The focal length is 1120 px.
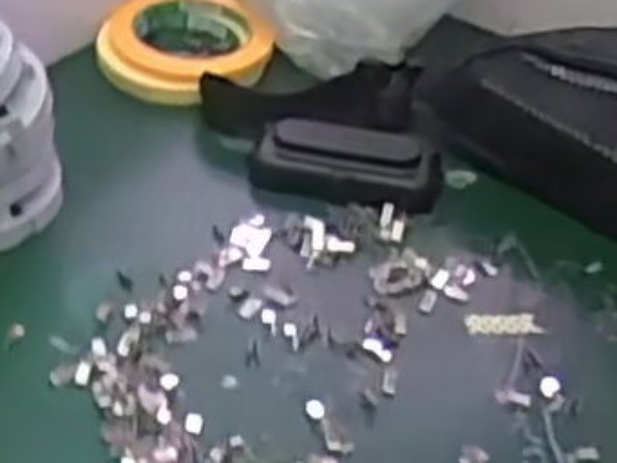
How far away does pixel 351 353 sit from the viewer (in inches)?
21.57

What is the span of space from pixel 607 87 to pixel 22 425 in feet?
1.184

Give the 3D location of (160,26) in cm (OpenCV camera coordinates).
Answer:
(-10.2, -14.1, 76.6)

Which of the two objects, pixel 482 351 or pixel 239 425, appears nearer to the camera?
pixel 239 425

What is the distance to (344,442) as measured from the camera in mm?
504

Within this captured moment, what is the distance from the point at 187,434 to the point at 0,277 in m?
0.147

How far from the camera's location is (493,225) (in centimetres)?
63.4

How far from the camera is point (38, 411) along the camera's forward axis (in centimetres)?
50.7

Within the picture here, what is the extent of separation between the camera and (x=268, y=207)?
63.0 cm

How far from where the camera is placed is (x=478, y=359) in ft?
1.816

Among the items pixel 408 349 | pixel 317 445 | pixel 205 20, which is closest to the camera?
pixel 317 445

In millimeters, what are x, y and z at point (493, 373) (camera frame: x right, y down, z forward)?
(89, 69, 546)

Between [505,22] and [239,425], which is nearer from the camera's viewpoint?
[239,425]

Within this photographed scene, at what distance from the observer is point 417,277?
0.595 meters

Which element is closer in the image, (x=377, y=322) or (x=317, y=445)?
(x=317, y=445)

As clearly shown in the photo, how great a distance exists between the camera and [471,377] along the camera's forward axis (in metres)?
0.544

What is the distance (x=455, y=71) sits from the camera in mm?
662

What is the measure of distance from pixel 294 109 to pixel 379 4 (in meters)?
0.094

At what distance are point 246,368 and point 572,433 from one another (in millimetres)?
154

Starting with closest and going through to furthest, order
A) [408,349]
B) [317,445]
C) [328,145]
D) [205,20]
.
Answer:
[317,445], [408,349], [328,145], [205,20]

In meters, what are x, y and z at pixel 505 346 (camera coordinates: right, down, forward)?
(0.097, 0.057, 0.560)

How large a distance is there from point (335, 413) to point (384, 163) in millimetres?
173

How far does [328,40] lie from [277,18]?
0.036 meters
